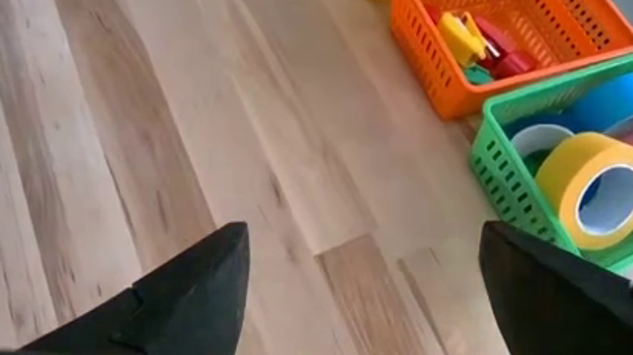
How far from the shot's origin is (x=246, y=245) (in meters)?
0.103

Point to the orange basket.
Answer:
(518, 17)

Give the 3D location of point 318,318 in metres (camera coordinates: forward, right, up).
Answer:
(0.272, 0.001, -0.076)

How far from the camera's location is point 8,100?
29.1 centimetres

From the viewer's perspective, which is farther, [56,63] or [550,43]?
[550,43]

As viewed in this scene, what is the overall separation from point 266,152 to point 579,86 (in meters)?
0.206

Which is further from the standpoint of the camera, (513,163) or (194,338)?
(513,163)

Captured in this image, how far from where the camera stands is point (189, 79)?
32.0 cm

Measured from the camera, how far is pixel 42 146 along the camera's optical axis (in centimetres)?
28.4

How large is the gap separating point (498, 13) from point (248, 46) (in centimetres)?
20.8

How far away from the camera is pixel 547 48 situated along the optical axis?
1.263ft

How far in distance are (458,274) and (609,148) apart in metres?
0.109

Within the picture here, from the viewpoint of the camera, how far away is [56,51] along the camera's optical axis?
0.310 meters

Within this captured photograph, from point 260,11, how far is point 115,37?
10.0 cm

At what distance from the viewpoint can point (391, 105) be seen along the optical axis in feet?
1.119

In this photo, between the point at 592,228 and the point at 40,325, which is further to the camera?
the point at 592,228

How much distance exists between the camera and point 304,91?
0.333 m

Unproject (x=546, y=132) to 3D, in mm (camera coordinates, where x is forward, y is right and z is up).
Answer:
(303, 143, 28)
